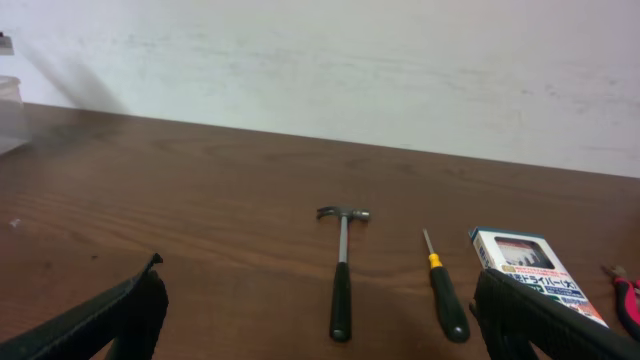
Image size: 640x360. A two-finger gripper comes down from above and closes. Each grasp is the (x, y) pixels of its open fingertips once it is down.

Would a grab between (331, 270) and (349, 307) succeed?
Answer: No

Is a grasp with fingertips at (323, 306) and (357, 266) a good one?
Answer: No

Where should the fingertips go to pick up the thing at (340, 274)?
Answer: [[323, 274], [359, 278]]

